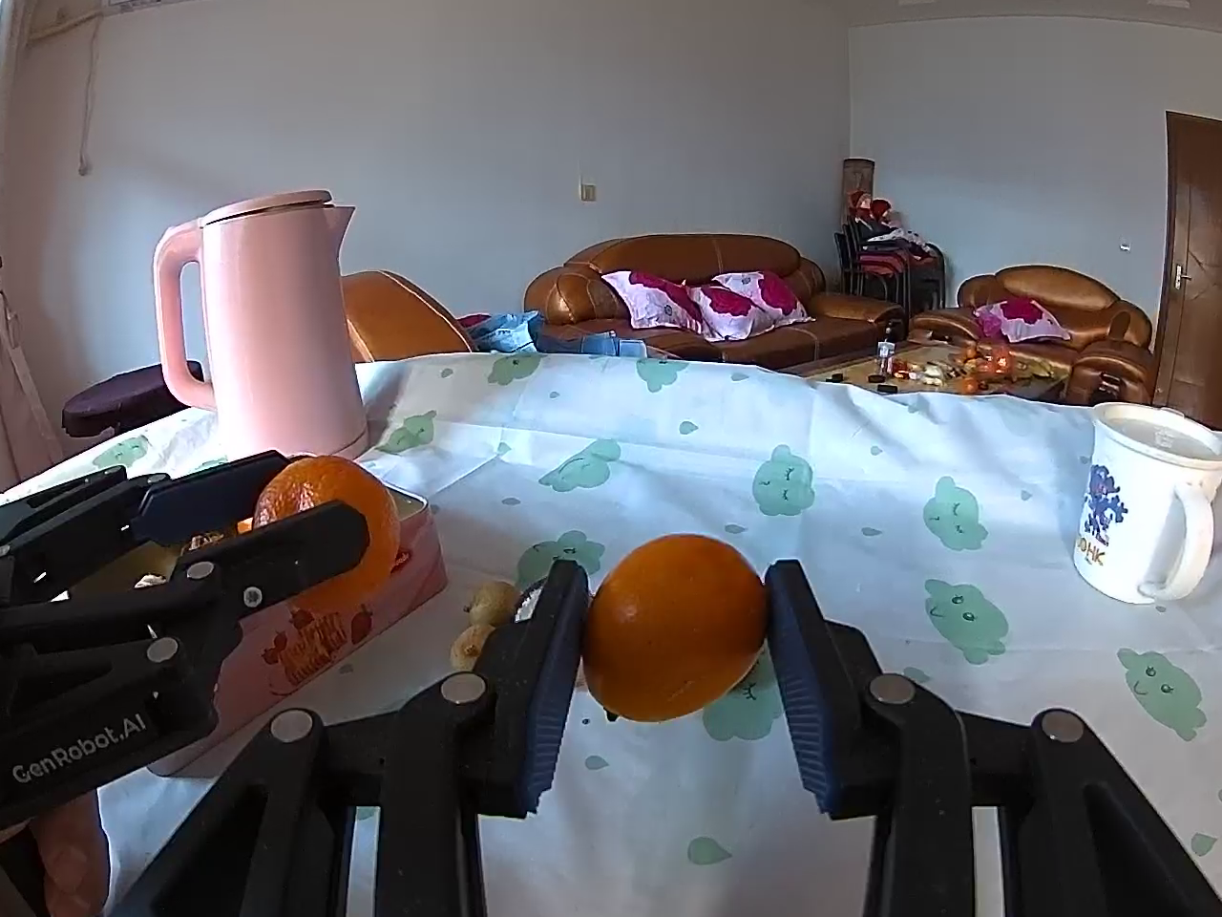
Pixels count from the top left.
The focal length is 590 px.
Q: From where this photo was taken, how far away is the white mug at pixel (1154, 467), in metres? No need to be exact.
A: 0.23m.
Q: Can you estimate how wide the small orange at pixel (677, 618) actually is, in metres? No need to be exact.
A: roughly 0.03m
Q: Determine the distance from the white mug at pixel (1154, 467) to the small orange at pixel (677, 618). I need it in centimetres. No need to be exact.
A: About 28cm, straight-line.
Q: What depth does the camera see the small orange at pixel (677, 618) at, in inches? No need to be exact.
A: 4in or so.
